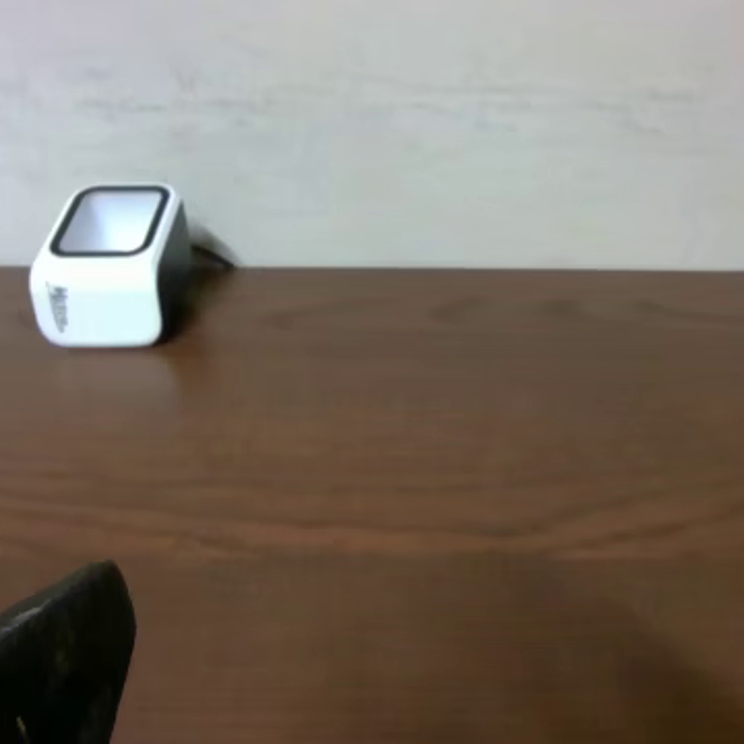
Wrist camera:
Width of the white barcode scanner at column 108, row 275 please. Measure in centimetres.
Close to 10.9 centimetres.
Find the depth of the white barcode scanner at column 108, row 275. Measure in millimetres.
Estimated at 446 millimetres.
